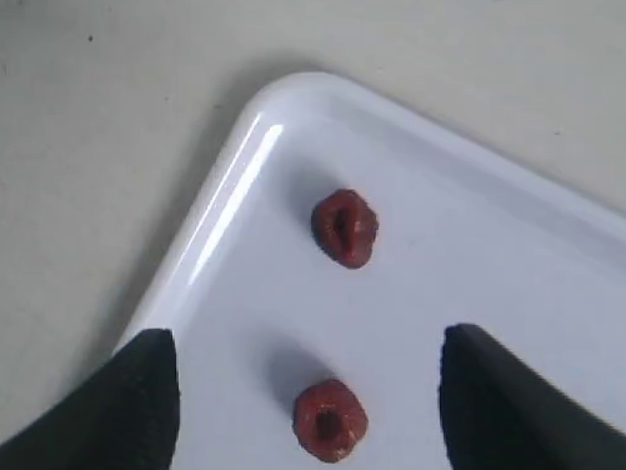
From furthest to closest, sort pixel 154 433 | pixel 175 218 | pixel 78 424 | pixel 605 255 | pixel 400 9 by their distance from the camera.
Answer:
pixel 175 218 > pixel 400 9 > pixel 605 255 > pixel 154 433 > pixel 78 424

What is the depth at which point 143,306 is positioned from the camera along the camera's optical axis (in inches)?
9.85

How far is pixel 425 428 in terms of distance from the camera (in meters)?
0.225

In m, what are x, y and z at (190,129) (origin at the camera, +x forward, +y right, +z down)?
(0.254, -0.051, -0.044)

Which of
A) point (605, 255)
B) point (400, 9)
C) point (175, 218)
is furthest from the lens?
point (175, 218)

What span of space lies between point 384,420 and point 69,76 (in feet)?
0.645

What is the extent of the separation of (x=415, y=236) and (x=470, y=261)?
0.069 feet

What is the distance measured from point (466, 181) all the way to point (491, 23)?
60 mm

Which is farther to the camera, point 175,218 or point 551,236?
point 175,218

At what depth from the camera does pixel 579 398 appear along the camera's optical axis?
8.37 inches

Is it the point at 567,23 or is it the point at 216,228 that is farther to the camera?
the point at 216,228

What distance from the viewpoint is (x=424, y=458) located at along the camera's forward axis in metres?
0.225

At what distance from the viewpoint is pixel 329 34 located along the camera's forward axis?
0.240 meters

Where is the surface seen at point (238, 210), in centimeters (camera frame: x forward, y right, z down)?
(24.4, -3.0, -1.0)

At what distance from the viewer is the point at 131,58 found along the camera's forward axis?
0.263 meters

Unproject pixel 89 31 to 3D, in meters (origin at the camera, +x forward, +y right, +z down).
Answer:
(0.268, -0.099, -0.090)

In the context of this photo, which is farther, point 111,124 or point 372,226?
point 111,124

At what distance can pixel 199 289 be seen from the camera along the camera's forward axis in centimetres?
24.8

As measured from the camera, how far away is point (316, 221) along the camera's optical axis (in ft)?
0.722

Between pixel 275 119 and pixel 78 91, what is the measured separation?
96 mm

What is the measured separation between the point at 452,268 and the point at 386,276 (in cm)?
2.4

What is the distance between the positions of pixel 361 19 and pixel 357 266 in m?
0.097

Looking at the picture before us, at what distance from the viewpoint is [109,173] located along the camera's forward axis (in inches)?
10.39
